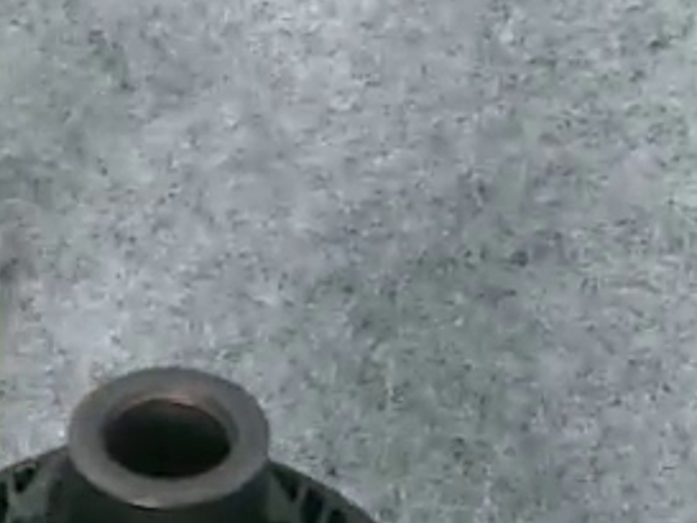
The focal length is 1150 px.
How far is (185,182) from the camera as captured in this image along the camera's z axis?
0.250 metres

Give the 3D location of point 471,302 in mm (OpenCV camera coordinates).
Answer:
(25, 8, 235)

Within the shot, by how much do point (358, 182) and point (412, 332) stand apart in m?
0.036

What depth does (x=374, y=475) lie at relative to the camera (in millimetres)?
223

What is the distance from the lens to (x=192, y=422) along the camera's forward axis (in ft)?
0.389

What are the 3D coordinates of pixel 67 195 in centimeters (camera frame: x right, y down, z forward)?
(-6.2, -1.5, 25.1)

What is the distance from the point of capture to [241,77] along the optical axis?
0.258 metres

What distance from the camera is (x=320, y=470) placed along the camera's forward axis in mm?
224

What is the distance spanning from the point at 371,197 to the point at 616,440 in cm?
6.9

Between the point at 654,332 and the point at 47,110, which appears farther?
the point at 47,110

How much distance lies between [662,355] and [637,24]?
0.243 ft

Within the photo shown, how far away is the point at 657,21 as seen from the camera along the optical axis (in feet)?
0.838

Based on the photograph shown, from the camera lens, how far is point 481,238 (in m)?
0.240

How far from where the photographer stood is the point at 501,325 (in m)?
0.233

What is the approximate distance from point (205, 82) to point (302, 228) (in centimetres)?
4.3

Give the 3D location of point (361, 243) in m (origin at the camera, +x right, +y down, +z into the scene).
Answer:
(0.003, -0.004, 0.241)

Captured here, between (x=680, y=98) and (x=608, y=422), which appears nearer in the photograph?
(x=608, y=422)

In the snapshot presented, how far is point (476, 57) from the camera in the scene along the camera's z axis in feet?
0.839

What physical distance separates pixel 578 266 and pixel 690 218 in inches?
0.95

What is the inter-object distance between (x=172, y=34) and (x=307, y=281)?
0.070 meters
